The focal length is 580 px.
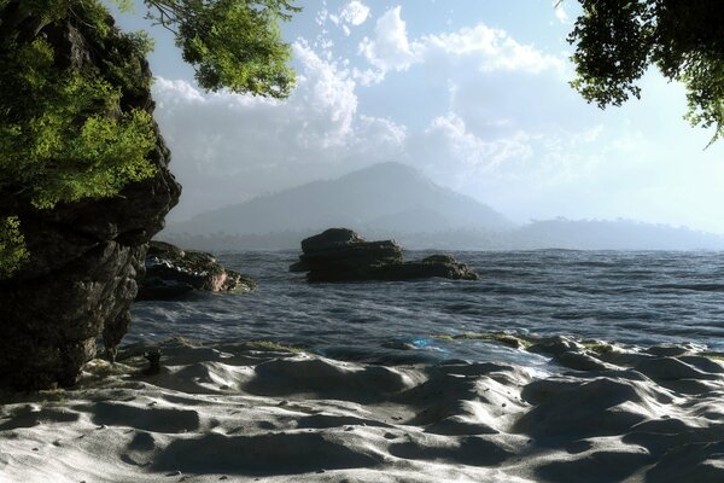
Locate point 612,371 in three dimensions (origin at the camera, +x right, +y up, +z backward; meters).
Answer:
(5.27, -2.73, -12.30)

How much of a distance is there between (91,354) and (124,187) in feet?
11.9

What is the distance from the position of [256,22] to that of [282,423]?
21.4 ft

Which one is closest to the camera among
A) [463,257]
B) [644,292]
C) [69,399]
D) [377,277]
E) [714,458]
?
[714,458]

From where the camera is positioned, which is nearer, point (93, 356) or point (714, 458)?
point (714, 458)

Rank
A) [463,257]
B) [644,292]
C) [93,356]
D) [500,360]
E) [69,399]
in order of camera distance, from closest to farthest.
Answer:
[69,399] < [93,356] < [500,360] < [644,292] < [463,257]

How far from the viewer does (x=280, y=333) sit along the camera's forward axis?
19.2m

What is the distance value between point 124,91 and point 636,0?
9.38m

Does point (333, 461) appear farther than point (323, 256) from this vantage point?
No

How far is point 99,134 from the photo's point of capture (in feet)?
24.8

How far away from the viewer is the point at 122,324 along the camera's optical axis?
13.0 metres

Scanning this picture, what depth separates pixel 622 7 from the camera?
1065cm

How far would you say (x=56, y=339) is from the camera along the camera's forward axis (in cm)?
1057

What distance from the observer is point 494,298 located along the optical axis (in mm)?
32250

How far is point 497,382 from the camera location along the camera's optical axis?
37.1ft

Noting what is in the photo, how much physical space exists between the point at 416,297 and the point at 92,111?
977 inches

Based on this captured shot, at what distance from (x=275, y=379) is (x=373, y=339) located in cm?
633

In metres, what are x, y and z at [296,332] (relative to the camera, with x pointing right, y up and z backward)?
(-2.18, -3.02, -19.38)

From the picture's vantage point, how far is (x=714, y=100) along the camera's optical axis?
11.8 meters

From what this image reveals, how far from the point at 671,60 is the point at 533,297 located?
23.1 m

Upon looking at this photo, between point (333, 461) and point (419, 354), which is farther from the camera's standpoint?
point (419, 354)

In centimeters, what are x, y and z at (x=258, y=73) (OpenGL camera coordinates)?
(-188, 307, -1066)

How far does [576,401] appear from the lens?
947 centimetres
